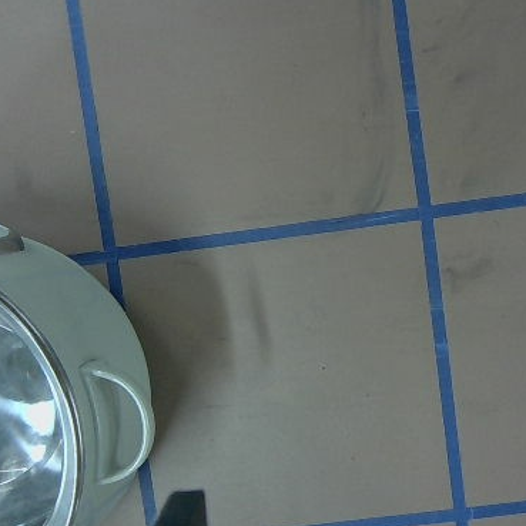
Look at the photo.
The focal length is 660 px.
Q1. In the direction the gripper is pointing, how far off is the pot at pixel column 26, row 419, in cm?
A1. 25.9 cm

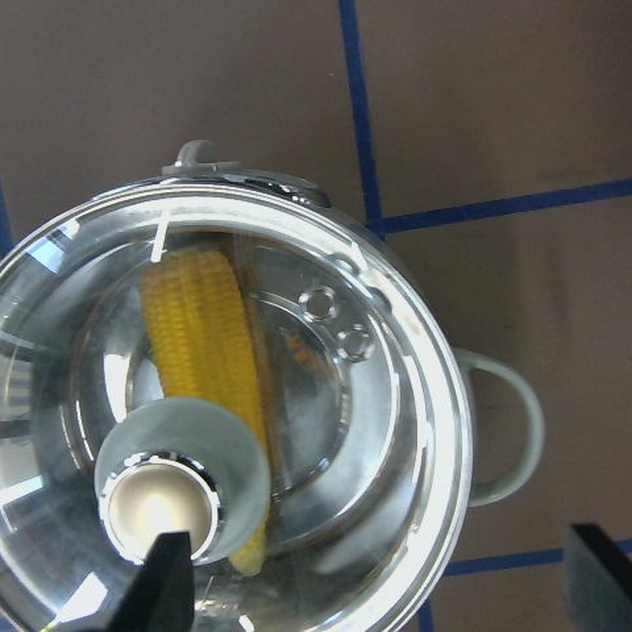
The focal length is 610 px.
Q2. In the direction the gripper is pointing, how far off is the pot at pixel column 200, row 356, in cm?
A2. 14.8 cm

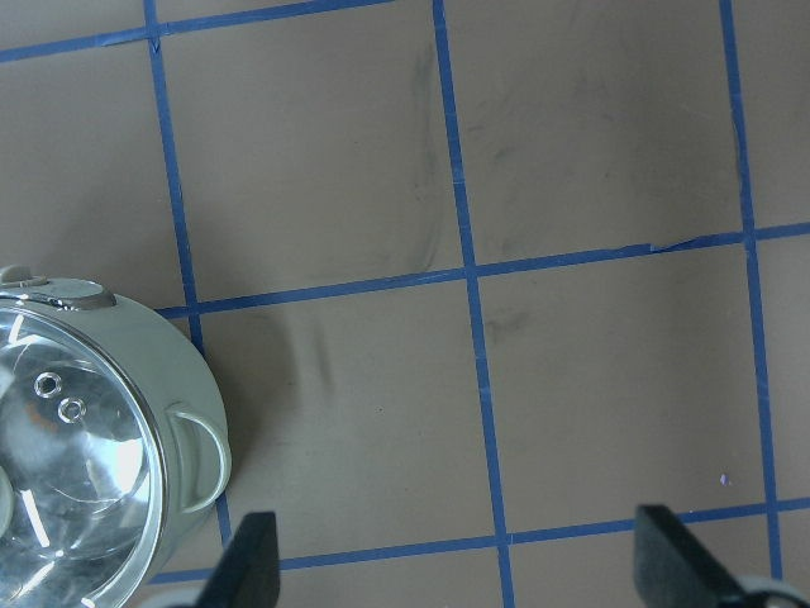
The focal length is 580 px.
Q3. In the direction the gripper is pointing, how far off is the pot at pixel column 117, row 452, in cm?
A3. 26.0 cm

